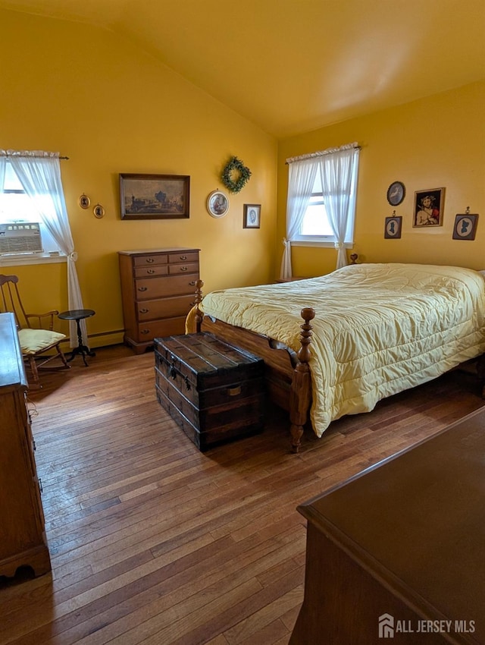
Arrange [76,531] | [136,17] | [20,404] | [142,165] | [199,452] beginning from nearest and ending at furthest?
[20,404] < [76,531] < [199,452] < [136,17] < [142,165]

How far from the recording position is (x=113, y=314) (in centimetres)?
477

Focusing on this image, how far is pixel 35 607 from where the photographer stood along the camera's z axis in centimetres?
157

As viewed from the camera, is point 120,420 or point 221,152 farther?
point 221,152

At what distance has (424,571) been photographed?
24.2 inches

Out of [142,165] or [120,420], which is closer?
[120,420]

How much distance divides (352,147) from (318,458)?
3.62 meters

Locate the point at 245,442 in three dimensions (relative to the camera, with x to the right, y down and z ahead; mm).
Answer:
(24, 830, 2705)

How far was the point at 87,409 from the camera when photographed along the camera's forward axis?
318cm

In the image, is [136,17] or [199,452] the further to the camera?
[136,17]

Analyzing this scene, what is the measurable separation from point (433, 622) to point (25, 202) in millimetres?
4629

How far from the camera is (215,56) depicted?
410 cm

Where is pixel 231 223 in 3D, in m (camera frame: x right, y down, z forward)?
(-0.15, -1.39, 5.48)

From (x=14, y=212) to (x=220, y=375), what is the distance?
3.04 metres

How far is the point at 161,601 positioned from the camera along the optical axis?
1581 millimetres

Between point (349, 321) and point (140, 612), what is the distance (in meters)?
1.97

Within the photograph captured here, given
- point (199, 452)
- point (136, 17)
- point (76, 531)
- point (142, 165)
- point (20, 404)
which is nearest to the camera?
point (20, 404)

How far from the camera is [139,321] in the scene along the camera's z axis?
4.41 metres

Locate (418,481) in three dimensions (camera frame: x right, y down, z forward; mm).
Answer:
(369, 333, 815)

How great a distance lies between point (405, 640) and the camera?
585mm

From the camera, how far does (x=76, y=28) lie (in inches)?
156

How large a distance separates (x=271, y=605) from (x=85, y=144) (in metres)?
4.45

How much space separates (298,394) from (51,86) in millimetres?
3939
